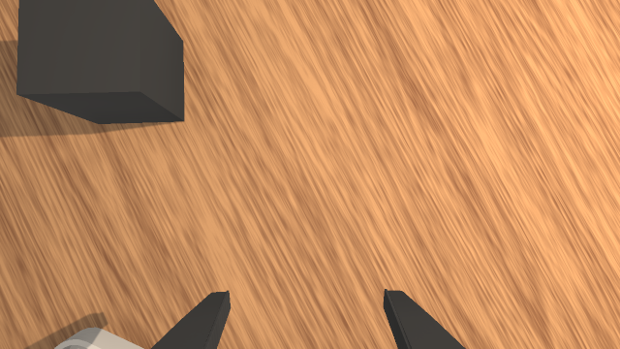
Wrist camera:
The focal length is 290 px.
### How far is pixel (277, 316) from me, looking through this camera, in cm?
19.0 centimetres

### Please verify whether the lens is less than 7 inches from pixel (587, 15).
no

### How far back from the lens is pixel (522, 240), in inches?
8.0 inches

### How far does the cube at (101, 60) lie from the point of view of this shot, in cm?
13.9 centimetres

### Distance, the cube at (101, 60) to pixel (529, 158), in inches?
10.7 inches

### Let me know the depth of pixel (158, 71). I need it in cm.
15.9 centimetres

